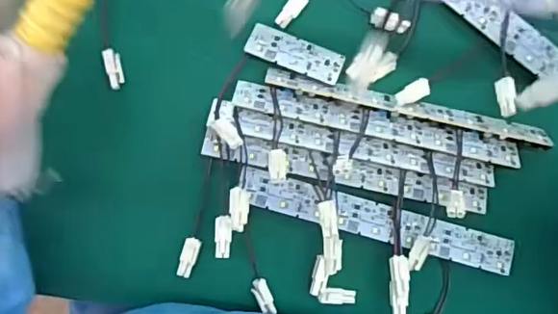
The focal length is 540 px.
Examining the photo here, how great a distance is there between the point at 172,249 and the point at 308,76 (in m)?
0.153

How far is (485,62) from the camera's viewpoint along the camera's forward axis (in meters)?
0.370

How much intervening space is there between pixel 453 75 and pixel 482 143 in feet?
0.165

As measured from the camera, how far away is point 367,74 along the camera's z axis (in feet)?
1.203

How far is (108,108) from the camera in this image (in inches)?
14.27

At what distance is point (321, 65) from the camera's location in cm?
35.8

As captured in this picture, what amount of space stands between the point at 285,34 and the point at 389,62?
0.238 feet

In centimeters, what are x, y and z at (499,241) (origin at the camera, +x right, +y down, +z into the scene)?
(15.2, 5.8, 37.3)

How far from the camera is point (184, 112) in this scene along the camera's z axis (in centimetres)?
39.0

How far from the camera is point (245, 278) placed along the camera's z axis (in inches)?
14.57

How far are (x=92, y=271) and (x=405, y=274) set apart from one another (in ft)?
0.674

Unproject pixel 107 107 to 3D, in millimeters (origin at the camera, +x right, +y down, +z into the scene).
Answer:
(-114, -33, 362)

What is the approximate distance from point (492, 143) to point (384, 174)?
0.249 feet

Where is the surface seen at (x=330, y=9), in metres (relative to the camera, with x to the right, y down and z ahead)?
(0.035, -0.100, 0.369)

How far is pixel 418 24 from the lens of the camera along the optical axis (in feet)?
1.213

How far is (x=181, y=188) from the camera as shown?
0.388 meters

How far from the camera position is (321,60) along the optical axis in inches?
14.19

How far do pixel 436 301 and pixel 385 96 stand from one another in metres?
0.147
